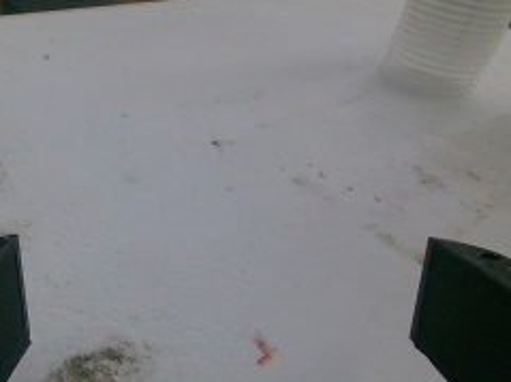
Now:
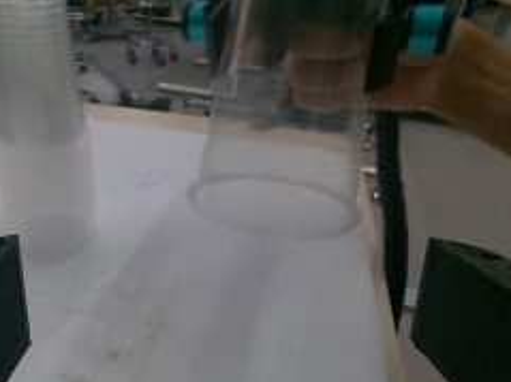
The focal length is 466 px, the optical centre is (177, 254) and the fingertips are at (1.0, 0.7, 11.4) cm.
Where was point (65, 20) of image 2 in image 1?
out of view
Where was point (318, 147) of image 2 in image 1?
out of view
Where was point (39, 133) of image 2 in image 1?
out of view
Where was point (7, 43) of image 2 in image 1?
out of view
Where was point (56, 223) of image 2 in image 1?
[432, 77]
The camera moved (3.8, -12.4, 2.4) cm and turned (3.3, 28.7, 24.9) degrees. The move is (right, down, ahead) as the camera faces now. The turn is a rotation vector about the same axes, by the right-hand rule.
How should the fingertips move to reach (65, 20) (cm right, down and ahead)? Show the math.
Match in image 1: out of view, so can't triangulate
Depth: about 30.6 cm
Right of the camera: about -7.5 cm
Down from the camera: about -15.5 cm
From the fingertips = (right, down, depth) - fingertips = (-7.5, -15.5, 30.6) - (1.0, 0.7, 11.4) = (-8.5, -16.2, 19.2) cm
Would the fingertips close on that exact spot? no
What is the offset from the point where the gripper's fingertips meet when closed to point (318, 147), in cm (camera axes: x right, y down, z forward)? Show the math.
Match in image 1: out of view, so can't triangulate
Depth: about 16.5 cm
Right of the camera = (x - centre x) * depth / focal length = (318 - 177) * 16.5 / 466 = 5.0 cm
Down from the camera = (y - centre y) * depth / focal length = (147 - 254) * 16.5 / 466 = -3.8 cm
From the fingertips = (right, down, depth) - fingertips = (5.0, -3.8, 16.5) - (1.0, 0.7, 11.4) = (4.0, -4.5, 5.1) cm
Would the fingertips close on that exact spot? no
